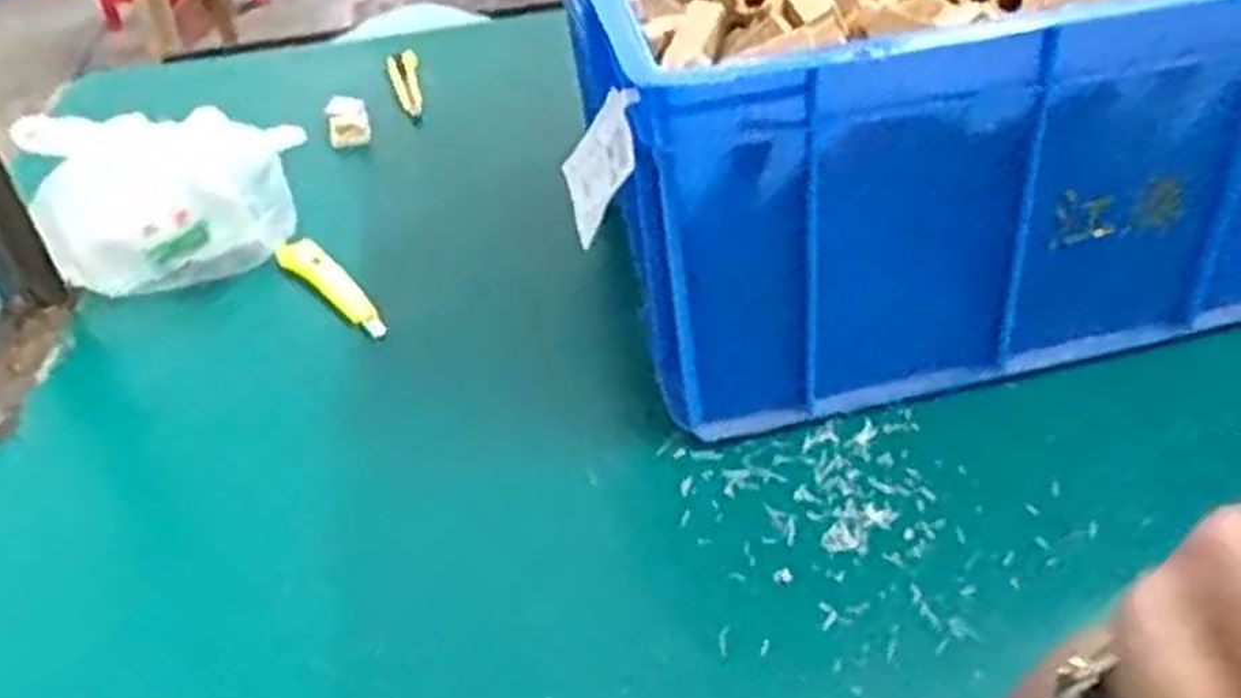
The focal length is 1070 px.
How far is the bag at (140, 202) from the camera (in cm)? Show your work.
Opposite edges: (15, 145), (306, 133)
True span across the line of sight ≈ 20.8 cm
Span in pixels = √((306 - 15)² + (145 - 133)²) = 291 px
Depth = focal length · true span / span in pixels = 1070 · 20.8 / 291 = 76.5 cm
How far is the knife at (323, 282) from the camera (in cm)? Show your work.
Opposite edges: (279, 245), (387, 331)
True span across the line of sight ≈ 9.5 cm
Span in pixels = √((387 - 279)² + (331 - 245)²) = 138 px
Depth = focal length · true span / span in pixels = 1070 · 9.5 / 138 = 73.7 cm
